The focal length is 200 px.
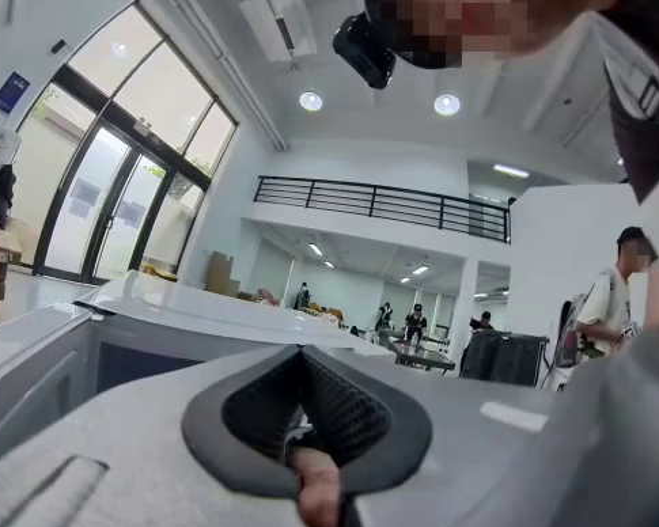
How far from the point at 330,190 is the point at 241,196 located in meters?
2.025

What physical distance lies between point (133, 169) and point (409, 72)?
5.330 m

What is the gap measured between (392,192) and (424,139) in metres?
1.610

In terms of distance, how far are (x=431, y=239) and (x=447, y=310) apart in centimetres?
273.5

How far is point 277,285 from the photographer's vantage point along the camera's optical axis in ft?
19.262

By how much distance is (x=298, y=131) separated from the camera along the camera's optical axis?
15.445 feet

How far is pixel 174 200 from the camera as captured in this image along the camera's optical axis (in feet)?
9.869

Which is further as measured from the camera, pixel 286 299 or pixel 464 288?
pixel 286 299

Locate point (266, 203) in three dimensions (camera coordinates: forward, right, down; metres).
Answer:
(4.479, -1.438, -1.405)

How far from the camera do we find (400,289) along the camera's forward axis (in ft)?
18.909

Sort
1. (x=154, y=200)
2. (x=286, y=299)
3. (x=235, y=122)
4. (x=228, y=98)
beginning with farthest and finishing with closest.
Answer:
(x=286, y=299) > (x=235, y=122) > (x=228, y=98) > (x=154, y=200)

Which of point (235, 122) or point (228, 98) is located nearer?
point (228, 98)

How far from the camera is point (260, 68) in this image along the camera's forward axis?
323.4 centimetres

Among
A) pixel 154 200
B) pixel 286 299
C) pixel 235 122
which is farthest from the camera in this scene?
pixel 286 299

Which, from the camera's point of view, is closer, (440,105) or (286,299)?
(440,105)

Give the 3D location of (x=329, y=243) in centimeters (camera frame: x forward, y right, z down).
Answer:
(483.3, 0.4, -46.4)

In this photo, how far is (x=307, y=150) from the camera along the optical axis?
4.614 meters

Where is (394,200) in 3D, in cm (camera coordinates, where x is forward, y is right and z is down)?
(405.4, 135.6, -127.8)

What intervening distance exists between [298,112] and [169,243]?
441.7 centimetres

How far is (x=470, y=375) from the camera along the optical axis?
2.656 metres

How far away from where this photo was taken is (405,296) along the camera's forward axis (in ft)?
18.736

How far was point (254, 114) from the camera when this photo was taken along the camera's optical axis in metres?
3.806

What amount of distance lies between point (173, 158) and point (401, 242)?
177.37 inches
